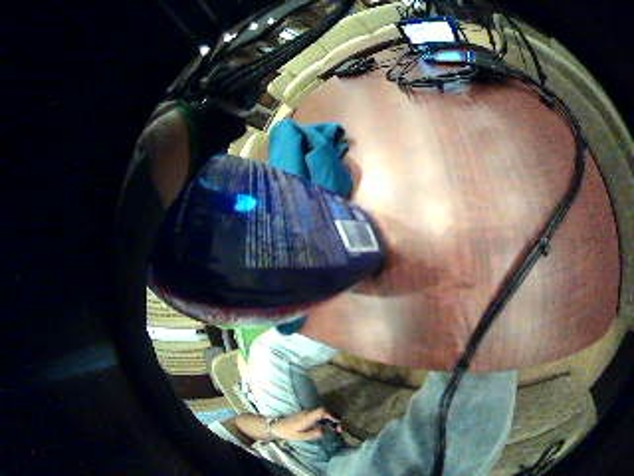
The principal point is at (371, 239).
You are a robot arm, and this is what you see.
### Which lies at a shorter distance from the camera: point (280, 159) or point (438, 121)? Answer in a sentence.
Point (438, 121) is closer to the camera.

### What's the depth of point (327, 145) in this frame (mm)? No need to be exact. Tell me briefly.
Depth: 206 mm.

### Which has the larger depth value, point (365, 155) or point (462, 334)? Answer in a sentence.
Point (365, 155) is further.

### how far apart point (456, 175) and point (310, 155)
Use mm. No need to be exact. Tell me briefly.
About 191 mm apart.

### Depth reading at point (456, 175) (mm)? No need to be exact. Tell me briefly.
Approximately 137 mm.

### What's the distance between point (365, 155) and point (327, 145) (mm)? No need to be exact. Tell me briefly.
~59 mm

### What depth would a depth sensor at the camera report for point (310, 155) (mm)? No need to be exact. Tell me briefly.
About 200 mm.

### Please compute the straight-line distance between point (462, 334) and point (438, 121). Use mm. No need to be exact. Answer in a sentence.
That's roughly 230 mm.

